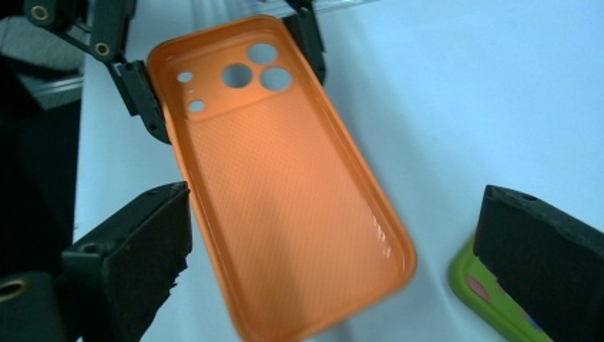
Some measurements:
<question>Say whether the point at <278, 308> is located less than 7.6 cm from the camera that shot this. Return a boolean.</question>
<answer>False</answer>
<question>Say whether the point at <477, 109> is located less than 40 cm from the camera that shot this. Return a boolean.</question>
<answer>True</answer>
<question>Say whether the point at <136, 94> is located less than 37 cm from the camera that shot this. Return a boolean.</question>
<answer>True</answer>
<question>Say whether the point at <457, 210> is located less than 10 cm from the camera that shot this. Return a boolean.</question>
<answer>False</answer>
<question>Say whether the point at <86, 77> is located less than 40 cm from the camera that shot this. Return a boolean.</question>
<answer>True</answer>
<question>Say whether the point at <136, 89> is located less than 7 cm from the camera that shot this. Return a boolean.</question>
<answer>False</answer>
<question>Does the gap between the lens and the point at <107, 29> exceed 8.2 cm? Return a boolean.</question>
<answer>True</answer>
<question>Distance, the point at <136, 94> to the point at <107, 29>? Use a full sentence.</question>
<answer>The real-world distance between the point at <136, 94> and the point at <107, 29> is approximately 3.3 cm.</answer>
